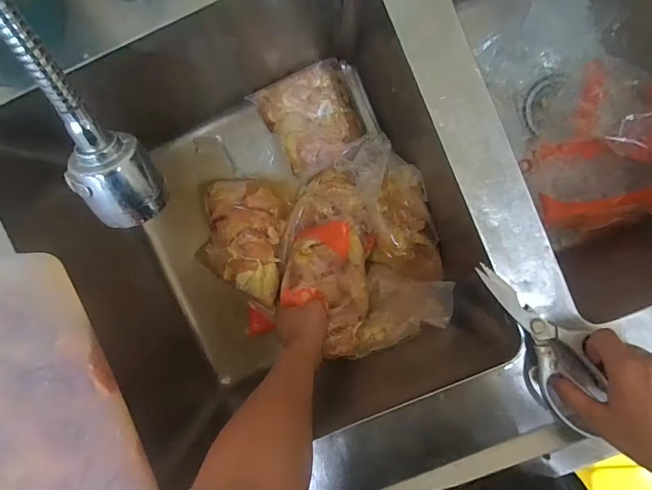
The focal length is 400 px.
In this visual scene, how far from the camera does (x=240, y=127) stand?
2.251 ft

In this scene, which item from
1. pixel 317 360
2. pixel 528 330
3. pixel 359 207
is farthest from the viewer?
pixel 359 207

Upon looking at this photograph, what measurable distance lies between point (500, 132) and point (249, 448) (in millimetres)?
369

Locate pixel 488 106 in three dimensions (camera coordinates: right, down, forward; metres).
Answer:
(0.159, -0.136, 0.392)

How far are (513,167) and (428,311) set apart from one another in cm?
25.2

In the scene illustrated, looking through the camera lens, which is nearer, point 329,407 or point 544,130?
point 329,407

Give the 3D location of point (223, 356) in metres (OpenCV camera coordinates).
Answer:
(-0.188, 0.203, 0.731)

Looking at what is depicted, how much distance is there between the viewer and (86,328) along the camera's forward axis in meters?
0.413

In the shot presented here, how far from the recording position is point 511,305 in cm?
40.5

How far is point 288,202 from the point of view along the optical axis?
0.683 meters

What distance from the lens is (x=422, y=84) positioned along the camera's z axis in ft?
1.302

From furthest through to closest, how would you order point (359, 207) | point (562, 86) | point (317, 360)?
point (562, 86), point (359, 207), point (317, 360)

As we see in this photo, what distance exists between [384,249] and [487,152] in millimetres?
271

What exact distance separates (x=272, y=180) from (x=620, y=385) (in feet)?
1.792

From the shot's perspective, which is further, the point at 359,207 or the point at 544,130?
the point at 544,130

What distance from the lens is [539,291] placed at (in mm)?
408

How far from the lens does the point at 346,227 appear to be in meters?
0.554

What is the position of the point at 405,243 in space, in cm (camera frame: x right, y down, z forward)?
(12.6, -0.3, 63.3)

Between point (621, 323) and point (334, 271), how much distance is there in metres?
0.351

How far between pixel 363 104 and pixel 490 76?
0.223 metres

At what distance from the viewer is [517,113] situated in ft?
2.272

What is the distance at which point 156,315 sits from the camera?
25.87 inches

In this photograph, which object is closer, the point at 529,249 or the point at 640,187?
the point at 529,249
